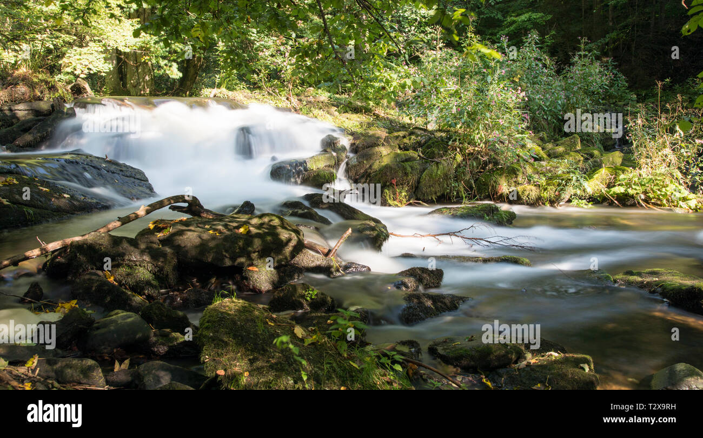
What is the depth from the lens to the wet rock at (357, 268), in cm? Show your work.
Opposite edges: (341, 269), (369, 267)
Actual span across the view ≈ 39.0 cm
Apparent span = sqrt((369 - 341)^2 + (269 - 267)^2) = 28 px
Focal length ≈ 440 px
Distance = focal length * actual span / apparent span = 440 * 39.0 / 28 = 612.9 cm
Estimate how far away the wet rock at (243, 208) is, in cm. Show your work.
Opposite edges: (231, 212), (254, 212)
Actual span across the view ≈ 37.9 cm
Apparent span = 254 - 231 = 23 px
Distance = focal length * actual span / apparent span = 440 * 37.9 / 23 = 725.0 cm
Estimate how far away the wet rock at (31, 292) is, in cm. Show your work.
Opposite edges: (22, 295), (43, 295)
Actual span across the view ≈ 19.3 cm
Apparent span = 43 - 22 = 21 px
Distance = focal length * actual span / apparent span = 440 * 19.3 / 21 = 404.4 cm
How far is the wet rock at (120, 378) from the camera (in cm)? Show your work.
Opposite edges: (105, 378), (134, 378)
Actual span across the view ≈ 17.9 cm
Apparent span = 134 - 105 = 29 px
Distance = focal length * actual span / apparent span = 440 * 17.9 / 29 = 271.6 cm
